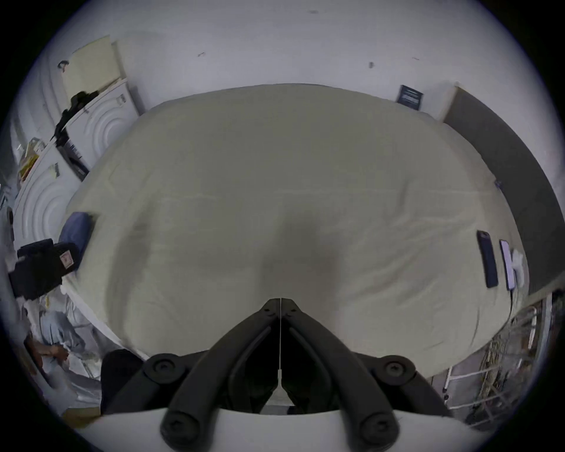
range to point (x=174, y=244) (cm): 24
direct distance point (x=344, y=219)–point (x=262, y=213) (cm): 13
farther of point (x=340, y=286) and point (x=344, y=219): point (x=344, y=219)
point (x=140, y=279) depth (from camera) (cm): 21
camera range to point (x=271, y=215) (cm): 26
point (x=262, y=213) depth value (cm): 26
